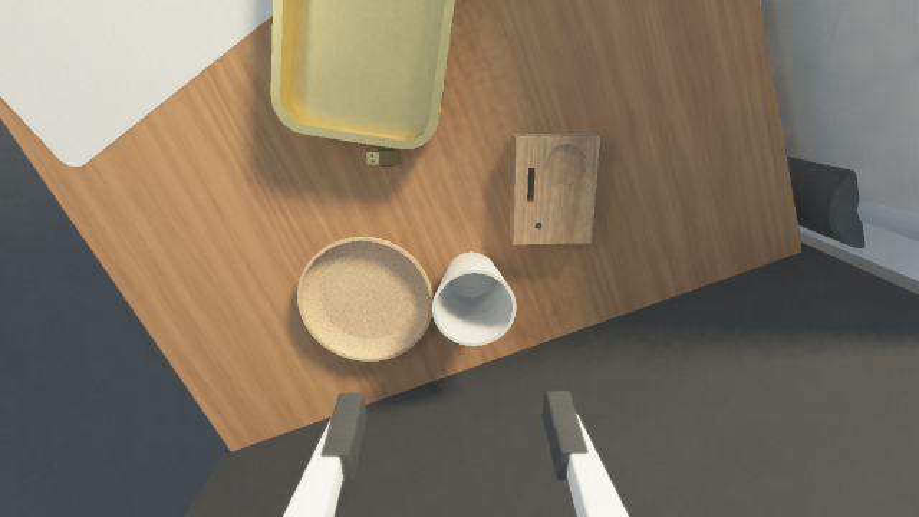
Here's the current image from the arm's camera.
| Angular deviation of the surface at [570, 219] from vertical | 90° |
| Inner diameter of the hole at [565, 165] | 3.7 centimetres |
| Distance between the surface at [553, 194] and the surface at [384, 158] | 16.0 centimetres |
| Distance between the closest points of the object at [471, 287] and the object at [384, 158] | 10.7 centimetres |
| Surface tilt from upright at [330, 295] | 90° |
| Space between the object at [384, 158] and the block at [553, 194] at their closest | 10.6 centimetres |
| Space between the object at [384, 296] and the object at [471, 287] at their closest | 1.3 centimetres |
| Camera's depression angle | 70° |
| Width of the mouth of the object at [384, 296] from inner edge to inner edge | 13.1 centimetres |
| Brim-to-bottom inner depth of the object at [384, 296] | 1.4 centimetres |
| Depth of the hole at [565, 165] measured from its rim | 0.4 centimetres |
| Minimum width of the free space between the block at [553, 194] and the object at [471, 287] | 2.7 centimetres |
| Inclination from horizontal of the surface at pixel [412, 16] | 0° |
